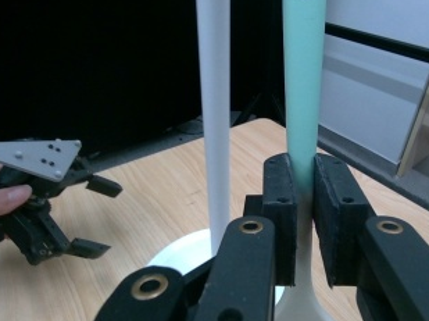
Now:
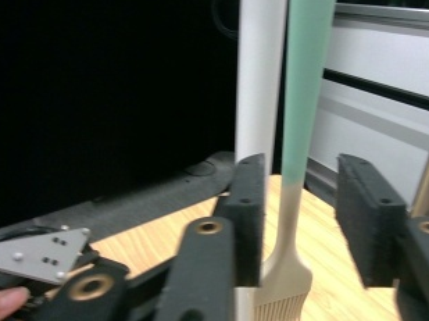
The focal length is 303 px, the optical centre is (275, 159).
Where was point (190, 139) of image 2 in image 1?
[181, 96]
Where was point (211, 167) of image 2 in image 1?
hidden
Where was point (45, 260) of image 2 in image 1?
[43, 161]
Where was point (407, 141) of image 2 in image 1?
[397, 94]
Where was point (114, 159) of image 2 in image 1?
[105, 115]
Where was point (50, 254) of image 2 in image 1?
[47, 157]
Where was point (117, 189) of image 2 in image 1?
[110, 146]
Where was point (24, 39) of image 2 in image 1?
out of view
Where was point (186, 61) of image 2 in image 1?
[173, 14]
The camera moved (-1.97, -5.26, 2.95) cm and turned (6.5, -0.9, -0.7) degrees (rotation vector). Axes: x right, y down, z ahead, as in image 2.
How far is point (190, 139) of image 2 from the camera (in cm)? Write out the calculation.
Same point in image 1: (181, 96)
Lens distortion: small
With the camera's turn undone = (181, 96) rotated by (-6.5, 0.9, 0.7) degrees = (188, 130)
Shift in y = 130 − 139 = -9 px, too small to triangulate
Depth by eye ≈ 173.1 cm
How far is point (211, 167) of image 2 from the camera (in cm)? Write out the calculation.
Same point in image 1: hidden, so can't triangulate
Depth by eye ≈ 197.4 cm
